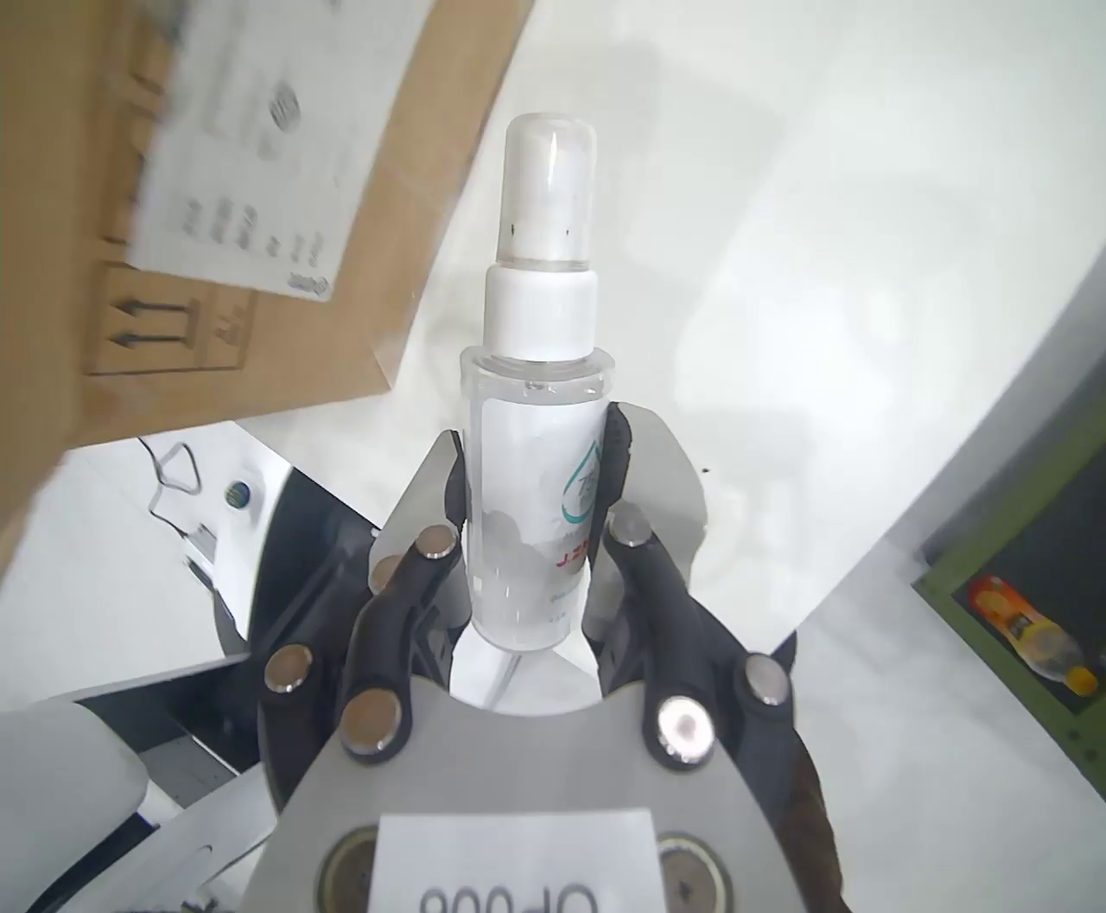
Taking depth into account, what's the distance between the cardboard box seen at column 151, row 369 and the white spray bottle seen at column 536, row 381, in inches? 4.7
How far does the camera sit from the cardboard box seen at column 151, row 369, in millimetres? 121
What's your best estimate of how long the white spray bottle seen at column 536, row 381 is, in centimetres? 14.2
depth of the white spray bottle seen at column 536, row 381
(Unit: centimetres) 9.7
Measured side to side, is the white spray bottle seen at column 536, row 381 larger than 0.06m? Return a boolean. False
